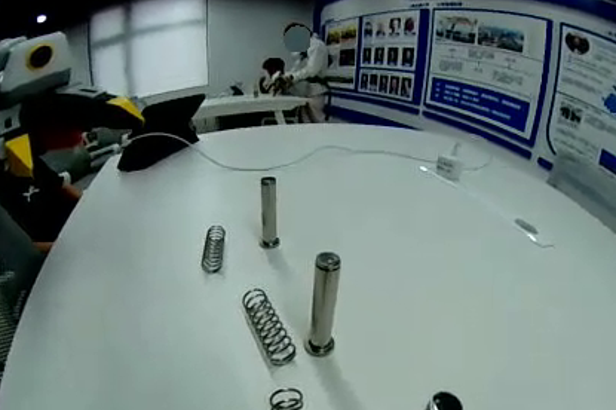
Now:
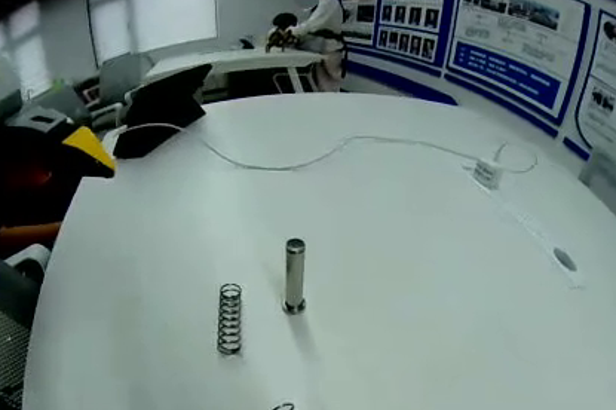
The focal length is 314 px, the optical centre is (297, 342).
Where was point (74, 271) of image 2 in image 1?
[82, 239]
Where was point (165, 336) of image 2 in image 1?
[159, 268]
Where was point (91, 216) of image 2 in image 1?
[98, 207]
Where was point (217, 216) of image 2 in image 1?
[208, 198]
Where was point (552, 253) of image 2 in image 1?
[515, 223]
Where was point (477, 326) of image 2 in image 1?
[438, 258]
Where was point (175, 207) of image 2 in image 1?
[173, 195]
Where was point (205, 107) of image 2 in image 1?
[199, 136]
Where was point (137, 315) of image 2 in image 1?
[135, 258]
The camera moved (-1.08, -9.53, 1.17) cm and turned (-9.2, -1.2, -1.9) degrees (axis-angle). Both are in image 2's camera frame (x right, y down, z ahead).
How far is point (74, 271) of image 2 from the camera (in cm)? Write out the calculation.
Match in image 1: (82, 239)
Lens distortion: too large to triangulate
Depth by eye ≈ 24.7 cm
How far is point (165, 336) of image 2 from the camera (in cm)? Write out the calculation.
Match in image 1: (159, 268)
Lens distortion: too large to triangulate
Depth by eye ≈ 20.8 cm
